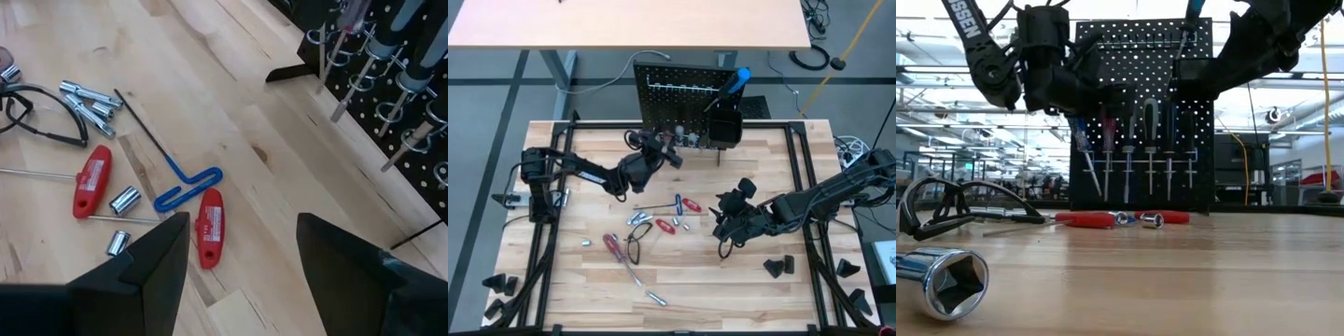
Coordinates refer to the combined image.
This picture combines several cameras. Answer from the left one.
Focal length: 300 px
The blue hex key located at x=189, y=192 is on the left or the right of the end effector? I'd say left.
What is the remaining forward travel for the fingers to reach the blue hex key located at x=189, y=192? Roughly 0.176 metres ahead of the tips.
